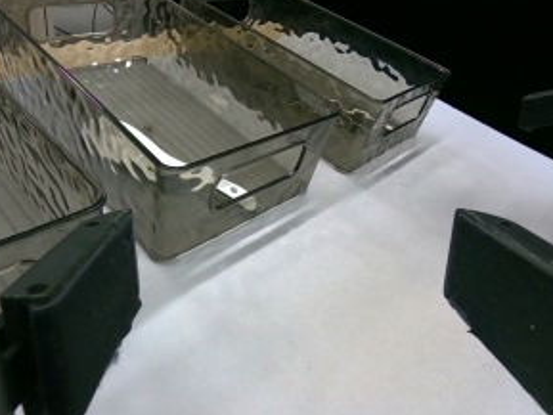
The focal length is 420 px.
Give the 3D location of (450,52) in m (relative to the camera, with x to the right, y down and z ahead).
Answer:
(0.313, -0.280, 0.756)

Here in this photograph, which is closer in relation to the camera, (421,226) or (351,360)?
(351,360)

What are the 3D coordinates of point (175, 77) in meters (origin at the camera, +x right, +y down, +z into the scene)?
(-0.107, -0.136, 0.430)

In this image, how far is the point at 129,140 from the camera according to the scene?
221mm

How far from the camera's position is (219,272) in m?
0.266

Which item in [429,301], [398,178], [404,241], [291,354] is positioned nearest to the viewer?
[291,354]

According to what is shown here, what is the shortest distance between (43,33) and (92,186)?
0.267 metres

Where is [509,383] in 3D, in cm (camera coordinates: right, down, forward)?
(14.2, 10.7, 25.8)

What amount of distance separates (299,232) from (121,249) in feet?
0.746

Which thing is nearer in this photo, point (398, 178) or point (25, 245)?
point (25, 245)

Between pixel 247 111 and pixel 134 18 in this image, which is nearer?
pixel 247 111

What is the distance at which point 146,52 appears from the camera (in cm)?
44.5

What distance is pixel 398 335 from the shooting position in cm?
26.4

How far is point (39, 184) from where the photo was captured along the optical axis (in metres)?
0.240

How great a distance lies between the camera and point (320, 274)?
0.286 meters

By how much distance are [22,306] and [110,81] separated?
0.390 metres

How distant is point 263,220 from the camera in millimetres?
310

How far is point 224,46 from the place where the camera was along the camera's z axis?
1.189ft

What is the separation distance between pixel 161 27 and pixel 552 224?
0.432 m

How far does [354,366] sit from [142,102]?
29.6cm

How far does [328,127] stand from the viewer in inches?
11.70

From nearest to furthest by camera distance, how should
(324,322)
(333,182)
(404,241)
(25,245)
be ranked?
(25,245), (324,322), (404,241), (333,182)

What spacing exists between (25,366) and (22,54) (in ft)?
0.998
